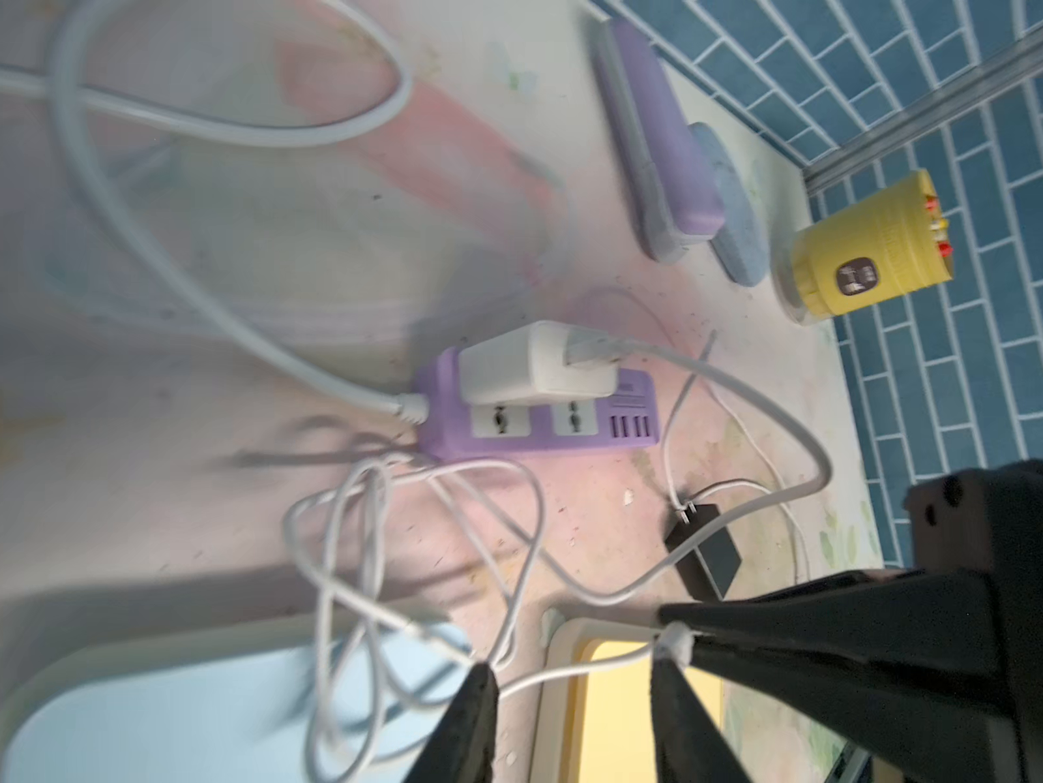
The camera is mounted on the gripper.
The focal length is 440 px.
I need the width of the yellow cup. In m, please.
About 0.10 meters.

What is the distance between the camera and the purple power strip located at x=611, y=422? In m, please.
About 0.26 meters.

Is the yellow cup nearer the camera than the white adapter, or is it the reverse?
The white adapter.

